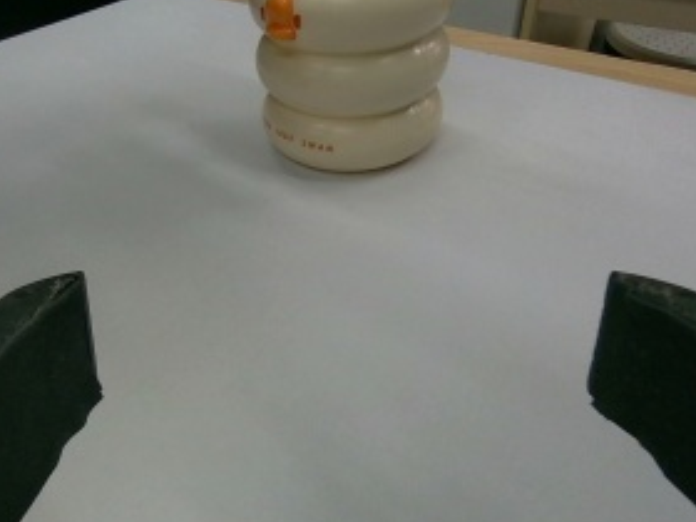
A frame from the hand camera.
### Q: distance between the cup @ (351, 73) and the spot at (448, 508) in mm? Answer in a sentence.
A straight line from the cup @ (351, 73) to the spot at (448, 508) would be 190mm long.

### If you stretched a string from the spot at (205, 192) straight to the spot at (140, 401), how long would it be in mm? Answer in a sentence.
From the spot at (205, 192) to the spot at (140, 401) it is 133mm.

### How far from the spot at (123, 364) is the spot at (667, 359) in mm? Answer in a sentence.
The segment joining the spot at (667, 359) and the spot at (123, 364) has a length of 179mm.

